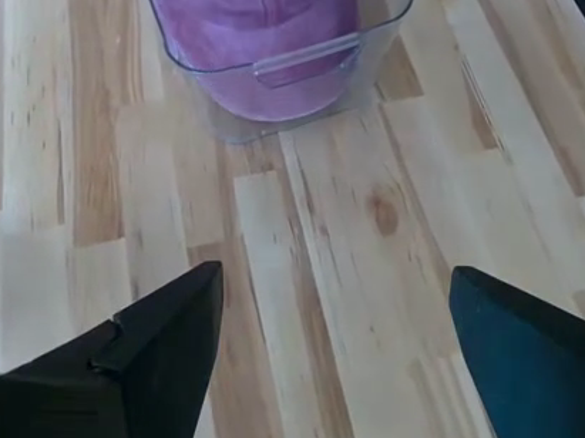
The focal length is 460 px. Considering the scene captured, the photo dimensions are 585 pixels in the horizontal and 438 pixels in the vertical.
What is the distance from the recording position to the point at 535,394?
0.075 metres

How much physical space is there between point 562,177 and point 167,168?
326 millimetres

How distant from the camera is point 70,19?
435 mm

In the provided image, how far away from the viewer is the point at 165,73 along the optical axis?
1.350 ft

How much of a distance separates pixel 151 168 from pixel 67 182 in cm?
6.7

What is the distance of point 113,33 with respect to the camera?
1.407 feet

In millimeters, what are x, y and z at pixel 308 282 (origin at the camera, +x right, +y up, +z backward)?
(12, -47, -342)

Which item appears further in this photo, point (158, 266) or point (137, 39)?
point (137, 39)

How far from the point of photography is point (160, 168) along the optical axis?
0.377 metres

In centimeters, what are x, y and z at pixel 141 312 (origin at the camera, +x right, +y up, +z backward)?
(-2.6, -1.6, -7.9)

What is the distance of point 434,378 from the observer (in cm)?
31.7

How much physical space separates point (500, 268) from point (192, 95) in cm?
29.0

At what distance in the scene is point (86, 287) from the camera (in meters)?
0.342

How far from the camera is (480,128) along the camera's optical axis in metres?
0.389

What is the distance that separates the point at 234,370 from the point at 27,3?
0.397 m

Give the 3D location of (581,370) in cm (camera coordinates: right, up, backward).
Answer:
(4.1, -2.2, -6.5)

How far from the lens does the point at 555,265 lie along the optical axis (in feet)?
1.133

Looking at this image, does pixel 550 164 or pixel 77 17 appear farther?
pixel 77 17

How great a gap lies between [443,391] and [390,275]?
0.087m
